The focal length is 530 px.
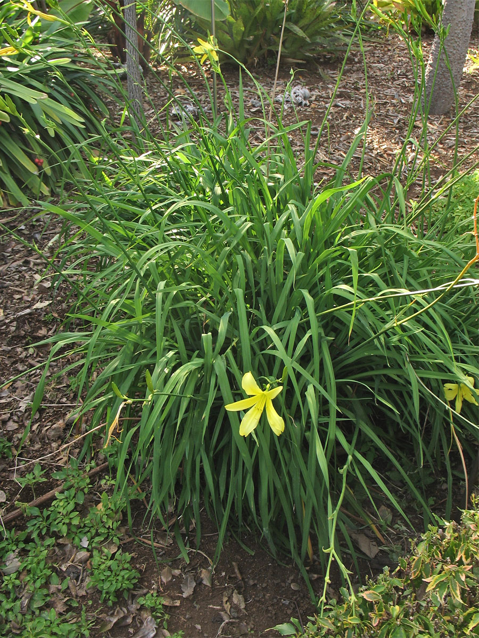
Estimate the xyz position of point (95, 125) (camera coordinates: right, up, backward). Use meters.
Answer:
(-1.00, 1.35, -3.70)

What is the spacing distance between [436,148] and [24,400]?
10.8ft

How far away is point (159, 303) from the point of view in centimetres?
165

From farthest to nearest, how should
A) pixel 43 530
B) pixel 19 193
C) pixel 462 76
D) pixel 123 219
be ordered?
pixel 462 76, pixel 19 193, pixel 123 219, pixel 43 530

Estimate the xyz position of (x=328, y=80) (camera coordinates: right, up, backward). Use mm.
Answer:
(804, 2158, -4781)

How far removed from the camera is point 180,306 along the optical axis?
1.78 metres

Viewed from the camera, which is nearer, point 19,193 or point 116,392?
point 116,392

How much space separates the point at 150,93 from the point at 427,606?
14.3ft

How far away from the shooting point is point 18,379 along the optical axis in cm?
237

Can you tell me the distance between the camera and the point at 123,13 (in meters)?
3.81

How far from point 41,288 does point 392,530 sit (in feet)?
6.84

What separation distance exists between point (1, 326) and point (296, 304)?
5.20 ft

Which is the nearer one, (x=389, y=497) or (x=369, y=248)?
(x=389, y=497)

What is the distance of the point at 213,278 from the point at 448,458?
104 cm

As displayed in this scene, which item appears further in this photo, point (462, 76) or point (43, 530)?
point (462, 76)

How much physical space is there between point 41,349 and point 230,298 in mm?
1234

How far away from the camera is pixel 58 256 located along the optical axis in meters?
3.03

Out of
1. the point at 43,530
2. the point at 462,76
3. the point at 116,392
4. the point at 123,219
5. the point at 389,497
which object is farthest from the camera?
the point at 462,76

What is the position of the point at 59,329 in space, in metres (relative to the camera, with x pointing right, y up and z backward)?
(-0.86, -0.05, -2.54)

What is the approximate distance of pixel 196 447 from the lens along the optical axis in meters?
1.65

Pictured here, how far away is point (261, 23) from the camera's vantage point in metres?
4.74

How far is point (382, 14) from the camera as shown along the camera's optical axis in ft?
5.76

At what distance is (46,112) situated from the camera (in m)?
3.18
